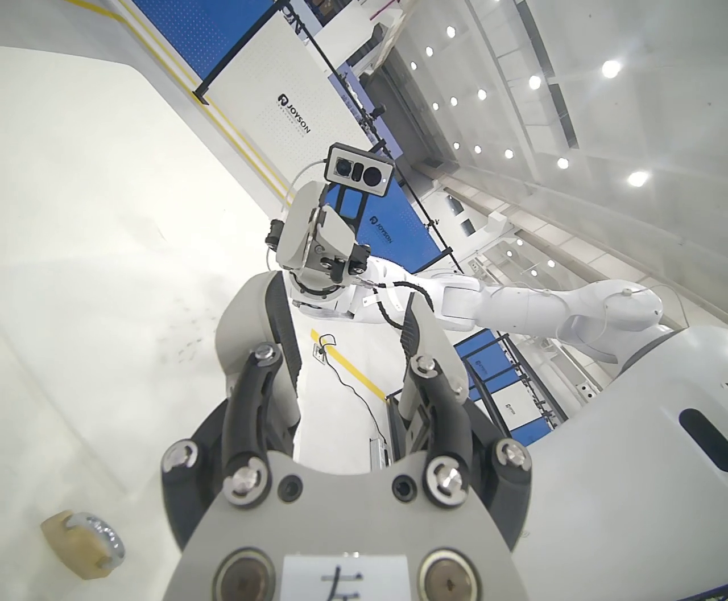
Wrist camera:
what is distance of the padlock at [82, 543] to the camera around 13.0 cm
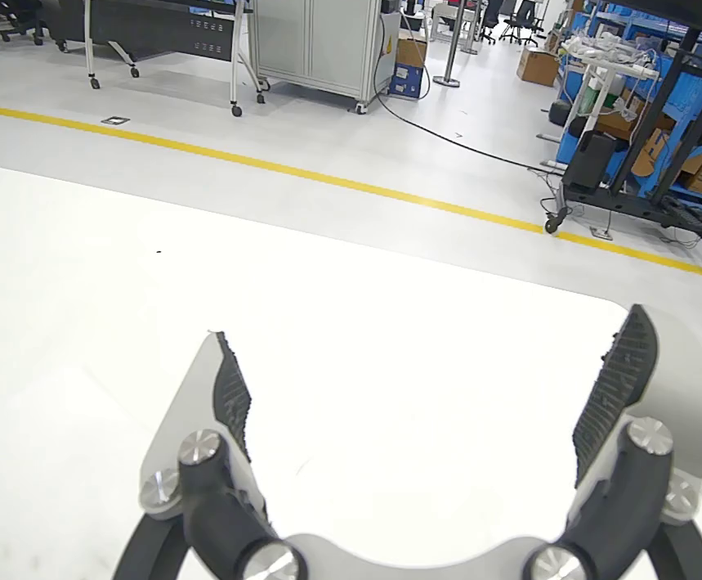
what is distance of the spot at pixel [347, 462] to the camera around 29.6 cm
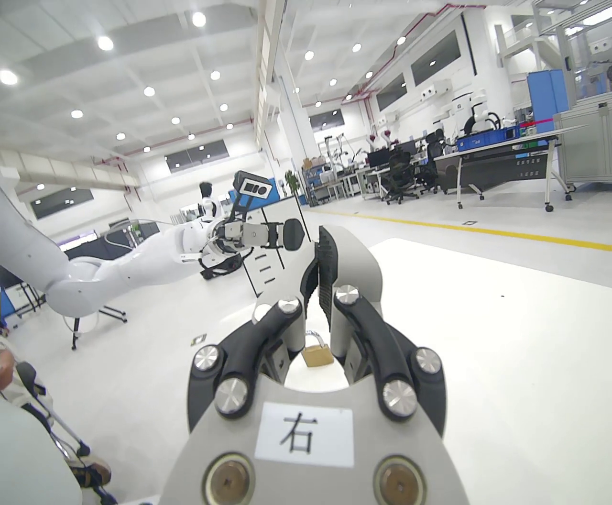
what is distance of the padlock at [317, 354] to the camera around 35.5 cm
